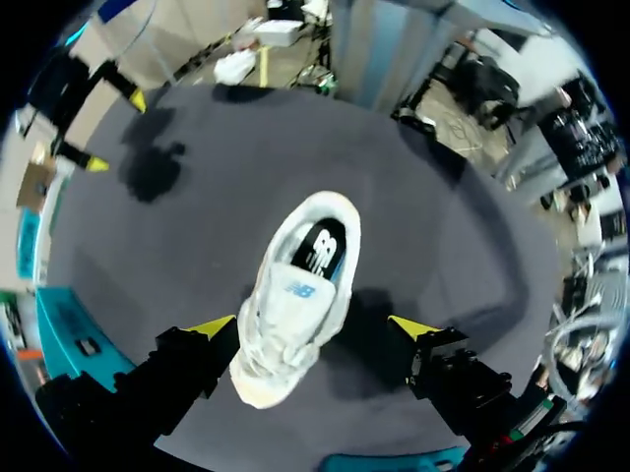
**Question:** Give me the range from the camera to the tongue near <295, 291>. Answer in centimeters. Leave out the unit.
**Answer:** 18.6

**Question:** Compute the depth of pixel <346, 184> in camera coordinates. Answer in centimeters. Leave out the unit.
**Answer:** 30.8

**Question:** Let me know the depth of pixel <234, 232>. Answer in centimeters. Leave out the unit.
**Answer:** 29.1

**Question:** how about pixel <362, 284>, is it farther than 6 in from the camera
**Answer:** Yes.

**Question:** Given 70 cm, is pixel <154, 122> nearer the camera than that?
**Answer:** Yes.

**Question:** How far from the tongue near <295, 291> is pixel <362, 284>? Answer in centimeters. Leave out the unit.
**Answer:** 13.1

